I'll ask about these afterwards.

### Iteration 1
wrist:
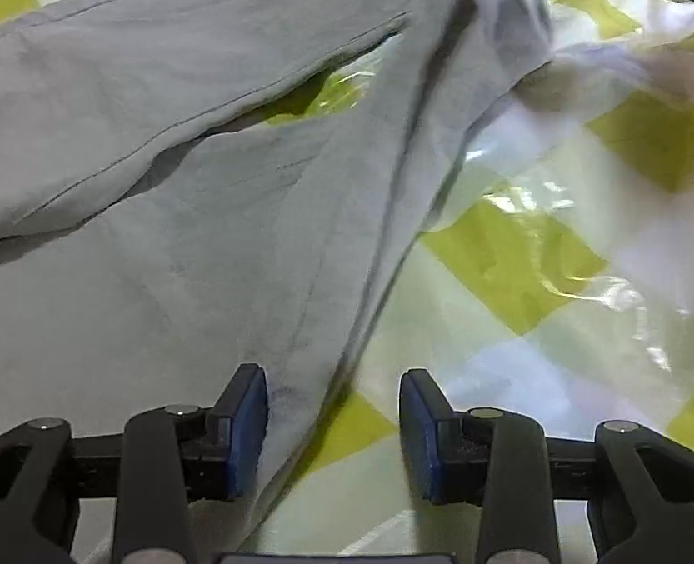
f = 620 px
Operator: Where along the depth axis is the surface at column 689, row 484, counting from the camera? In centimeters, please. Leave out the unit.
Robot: 7.7
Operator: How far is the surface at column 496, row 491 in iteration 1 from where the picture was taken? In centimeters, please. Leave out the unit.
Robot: 7.7
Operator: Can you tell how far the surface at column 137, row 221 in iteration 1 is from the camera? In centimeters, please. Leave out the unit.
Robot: 19.0

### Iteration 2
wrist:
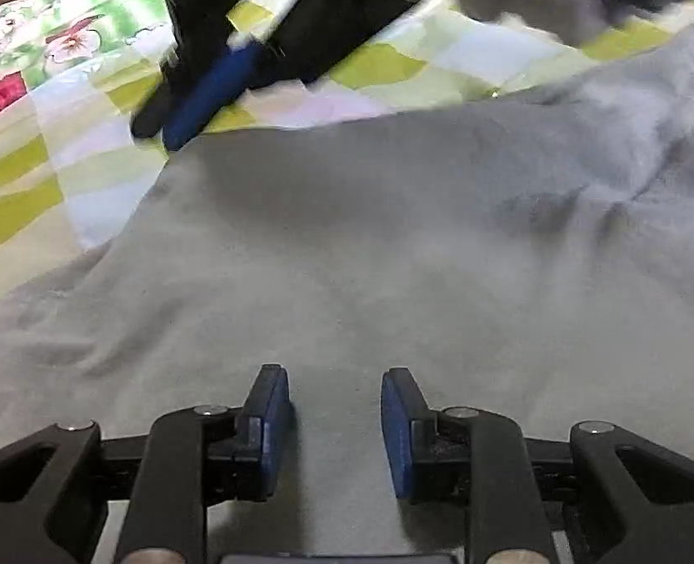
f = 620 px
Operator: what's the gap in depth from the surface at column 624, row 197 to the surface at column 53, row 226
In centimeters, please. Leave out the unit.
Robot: 7.0

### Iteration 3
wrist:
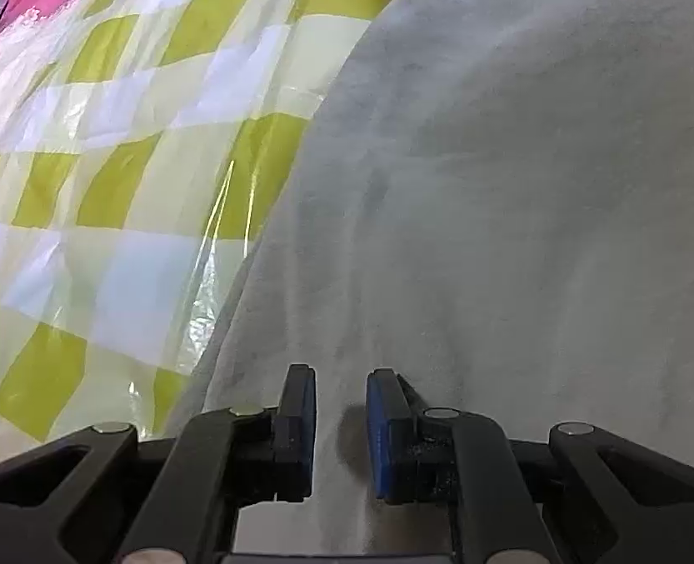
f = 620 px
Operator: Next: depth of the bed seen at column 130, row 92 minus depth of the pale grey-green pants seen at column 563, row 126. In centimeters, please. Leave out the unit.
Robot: 18.9
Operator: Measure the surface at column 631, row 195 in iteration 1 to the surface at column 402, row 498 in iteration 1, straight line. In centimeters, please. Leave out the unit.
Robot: 12.7
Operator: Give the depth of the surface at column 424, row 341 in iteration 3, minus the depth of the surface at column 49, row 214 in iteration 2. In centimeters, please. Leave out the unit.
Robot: -11.1
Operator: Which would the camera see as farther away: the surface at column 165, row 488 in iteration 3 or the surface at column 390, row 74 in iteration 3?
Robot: surface at column 390, row 74 in iteration 3
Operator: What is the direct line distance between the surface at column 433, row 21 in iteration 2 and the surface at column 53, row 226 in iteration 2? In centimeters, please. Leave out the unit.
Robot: 26.4
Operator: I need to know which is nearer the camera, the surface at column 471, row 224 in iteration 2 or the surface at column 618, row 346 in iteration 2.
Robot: surface at column 618, row 346 in iteration 2
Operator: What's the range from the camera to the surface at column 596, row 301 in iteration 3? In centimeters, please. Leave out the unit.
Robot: 13.9
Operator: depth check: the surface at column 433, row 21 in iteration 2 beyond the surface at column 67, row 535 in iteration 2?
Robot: yes
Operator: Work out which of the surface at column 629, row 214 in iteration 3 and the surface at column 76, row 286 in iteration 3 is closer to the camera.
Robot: surface at column 629, row 214 in iteration 3
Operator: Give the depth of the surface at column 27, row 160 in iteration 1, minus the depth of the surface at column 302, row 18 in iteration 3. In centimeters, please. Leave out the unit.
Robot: -7.7
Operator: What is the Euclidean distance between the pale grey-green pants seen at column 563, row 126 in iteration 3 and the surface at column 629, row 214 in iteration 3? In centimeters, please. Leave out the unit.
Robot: 3.2
